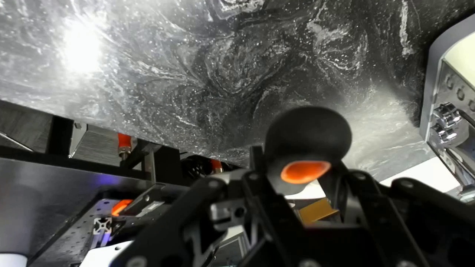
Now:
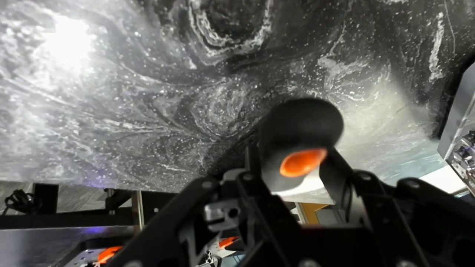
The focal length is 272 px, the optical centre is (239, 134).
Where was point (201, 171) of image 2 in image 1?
[208, 129]
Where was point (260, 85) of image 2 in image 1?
[261, 42]
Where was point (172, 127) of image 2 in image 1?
[189, 76]
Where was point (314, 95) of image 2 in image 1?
[304, 58]
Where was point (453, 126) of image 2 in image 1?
[428, 103]
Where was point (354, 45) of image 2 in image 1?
[336, 13]
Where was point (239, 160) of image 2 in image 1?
[240, 121]
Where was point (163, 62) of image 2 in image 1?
[188, 12]
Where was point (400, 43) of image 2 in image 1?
[373, 15]
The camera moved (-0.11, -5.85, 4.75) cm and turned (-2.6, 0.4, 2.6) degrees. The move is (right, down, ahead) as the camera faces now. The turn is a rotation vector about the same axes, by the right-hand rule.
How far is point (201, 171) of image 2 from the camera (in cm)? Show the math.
In image 1: (208, 129)
Lens distortion: small
Without the rotation = (208, 129) rotated by (2.6, -0.4, -2.6) degrees = (206, 118)
Parallax in y = 118 - 171 = -53 px
Pixels from centre = 118 - 134 = -16 px
Depth = (focal length × move down - pixels from centre × move ahead) / parallax = (272 × (-5.85) - (-16) × 4.75) / (-53) = (-1591.2 - (-76)) / (-53) = -1515.2 / (-53) = 28.6 cm
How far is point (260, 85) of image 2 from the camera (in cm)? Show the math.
In image 1: (261, 42)
Lens distortion: small
Without the rotation = (261, 42) rotated by (2.6, -0.4, -2.6) degrees = (255, 27)
Parallax in y = 27 - 85 = -58 px
Pixels from centre = 27 - 134 = -107 px
Depth = (focal length × move down - pixels from centre × move ahead) / parallax = (272 × (-5.85) - (-107) × 4.75) / (-58) = (-1591.2 - (-508.25)) / (-58) = -1082.95 / (-58) = 18.7 cm
